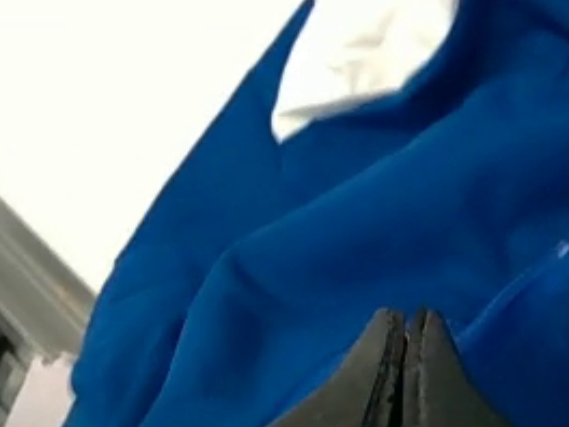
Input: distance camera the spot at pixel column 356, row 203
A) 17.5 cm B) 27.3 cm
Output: B)
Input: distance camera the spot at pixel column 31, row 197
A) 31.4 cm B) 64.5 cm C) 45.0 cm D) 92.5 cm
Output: C)
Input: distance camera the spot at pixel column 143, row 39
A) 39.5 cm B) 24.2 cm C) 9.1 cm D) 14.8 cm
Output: A)
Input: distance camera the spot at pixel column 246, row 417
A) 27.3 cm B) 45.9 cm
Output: A)
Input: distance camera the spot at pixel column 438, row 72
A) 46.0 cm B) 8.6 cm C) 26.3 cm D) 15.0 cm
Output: C)
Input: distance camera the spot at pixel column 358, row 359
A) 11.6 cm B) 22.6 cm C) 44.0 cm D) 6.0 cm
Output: A)
